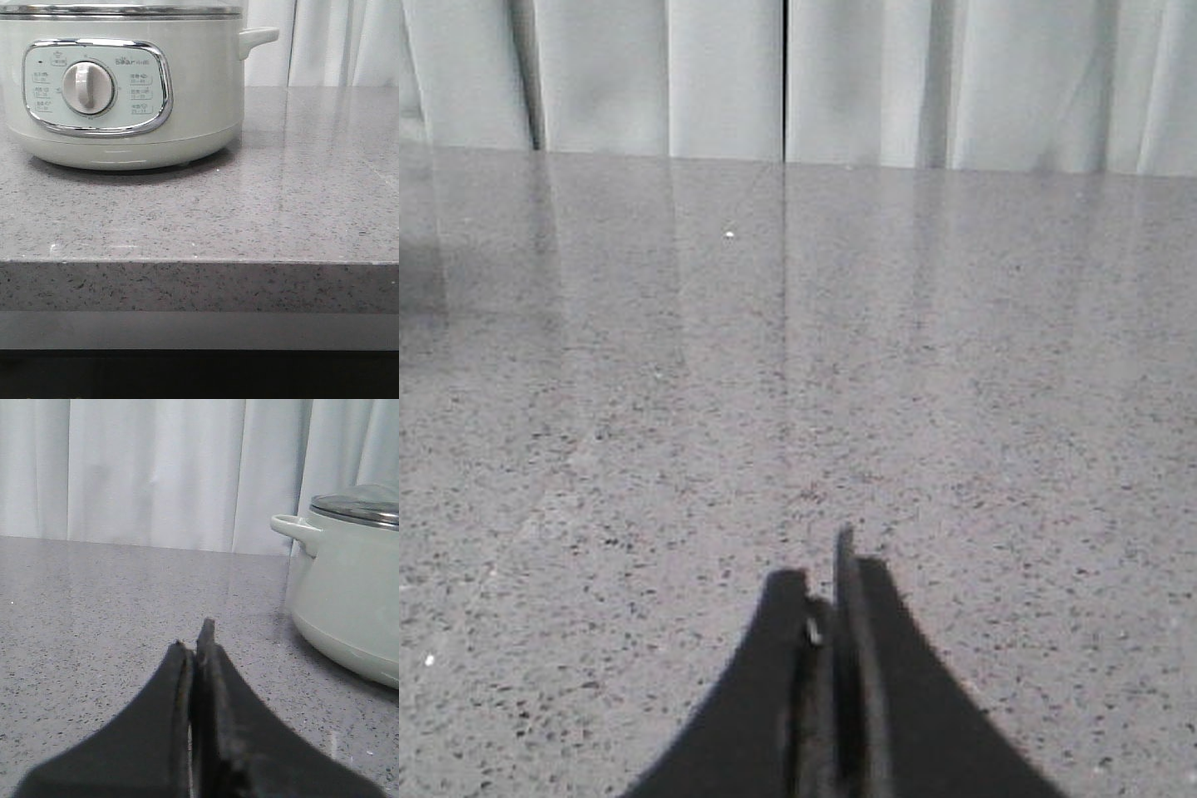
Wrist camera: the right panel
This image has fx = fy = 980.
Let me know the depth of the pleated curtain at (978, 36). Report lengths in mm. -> About 696 mm
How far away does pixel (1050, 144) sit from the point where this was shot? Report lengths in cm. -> About 72.9 cm
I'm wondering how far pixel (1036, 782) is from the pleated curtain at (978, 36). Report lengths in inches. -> About 27.4 in
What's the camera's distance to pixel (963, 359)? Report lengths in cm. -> About 41.8 cm
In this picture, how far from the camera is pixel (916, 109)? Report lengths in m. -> About 0.727 m
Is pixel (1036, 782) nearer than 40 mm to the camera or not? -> No
